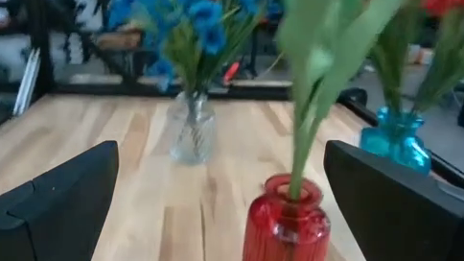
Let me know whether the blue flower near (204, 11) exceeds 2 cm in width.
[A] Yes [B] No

A

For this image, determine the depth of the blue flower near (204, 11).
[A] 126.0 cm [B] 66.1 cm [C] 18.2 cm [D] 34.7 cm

D

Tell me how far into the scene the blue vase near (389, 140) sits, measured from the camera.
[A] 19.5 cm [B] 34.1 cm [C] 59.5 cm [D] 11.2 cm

B

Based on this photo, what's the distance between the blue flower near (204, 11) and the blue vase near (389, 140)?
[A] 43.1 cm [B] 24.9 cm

B

